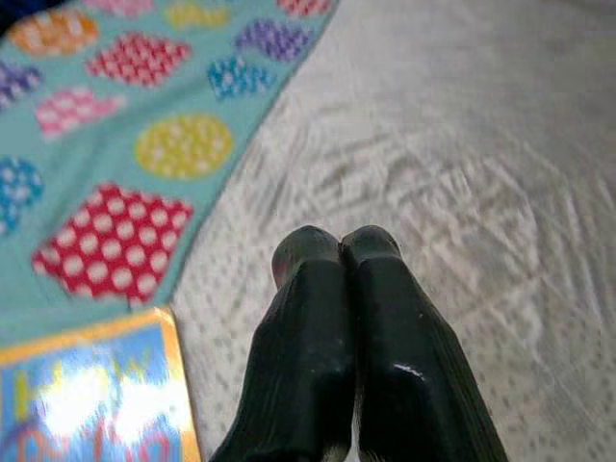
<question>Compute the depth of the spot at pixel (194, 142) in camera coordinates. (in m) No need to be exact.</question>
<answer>0.58</answer>
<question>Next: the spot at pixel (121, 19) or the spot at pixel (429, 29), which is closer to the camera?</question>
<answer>spot at pixel (121, 19)</answer>
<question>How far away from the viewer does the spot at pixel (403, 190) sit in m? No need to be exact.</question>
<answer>0.58</answer>
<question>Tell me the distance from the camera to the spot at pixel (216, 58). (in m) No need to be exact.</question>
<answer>0.72</answer>
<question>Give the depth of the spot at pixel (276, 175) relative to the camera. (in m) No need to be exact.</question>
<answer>0.57</answer>
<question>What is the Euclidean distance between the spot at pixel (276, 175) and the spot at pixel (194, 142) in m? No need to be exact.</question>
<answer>0.13</answer>
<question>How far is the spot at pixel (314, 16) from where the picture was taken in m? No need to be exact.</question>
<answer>0.87</answer>
